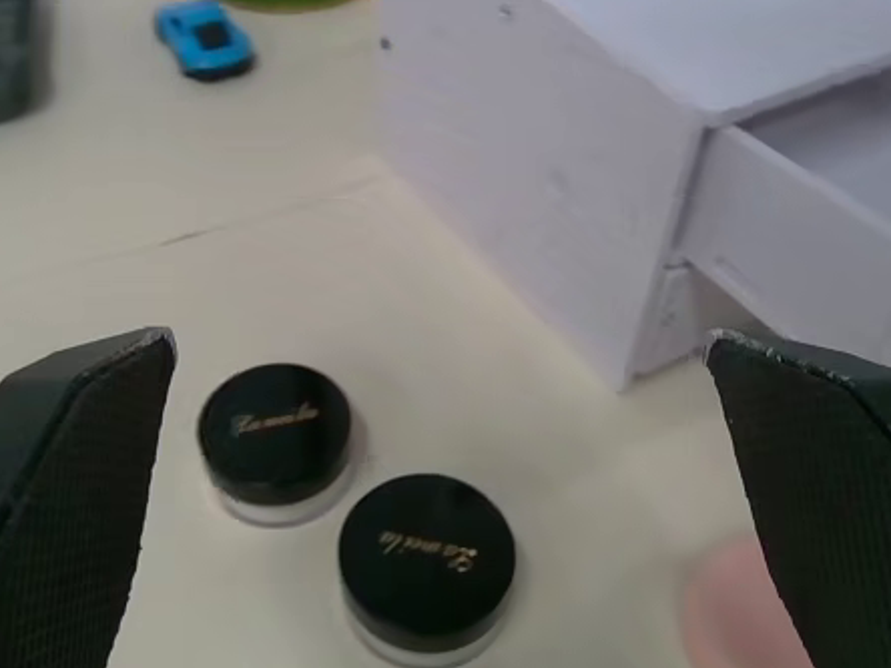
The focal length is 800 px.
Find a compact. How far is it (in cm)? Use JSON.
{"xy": [428, 546], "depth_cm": 23.5}
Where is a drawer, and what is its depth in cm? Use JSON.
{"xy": [851, 215], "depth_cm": 19.5}
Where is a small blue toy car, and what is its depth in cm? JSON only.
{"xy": [209, 45], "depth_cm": 49.3}
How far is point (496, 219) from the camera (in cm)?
33.5
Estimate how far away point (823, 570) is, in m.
0.076
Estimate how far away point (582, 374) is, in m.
0.313
